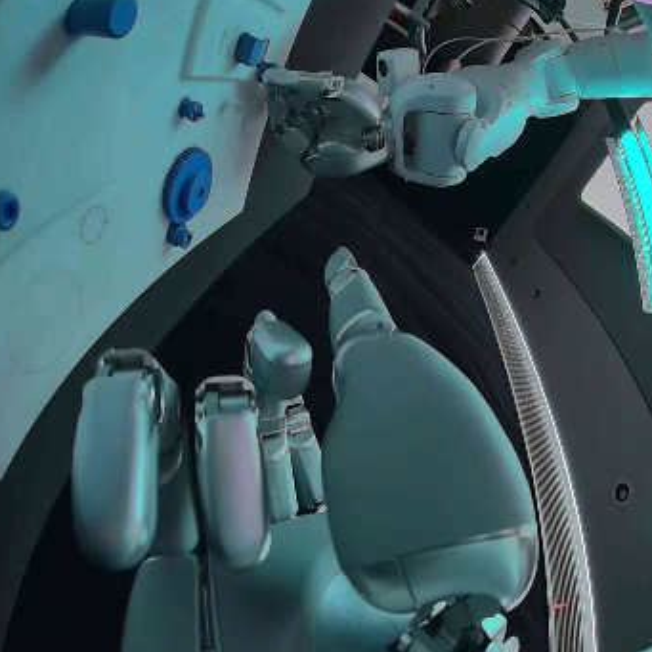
In camera coordinates, the spot at <278, 81> has a depth of 0.7 ft.
The photo places the spot at <496, 192> at a depth of 7.8 ft.
Checking the spot at <111, 266> against the spot at <119, 324>, the one with less depth is the spot at <111, 266>.
From the lens, the spot at <547, 287> is about 5.0 ft away.
In camera coordinates, the spot at <475, 276> has a depth of 8.7 ft.
The z-distance from the camera to the spot at <532, 153> is 7.0 ft.
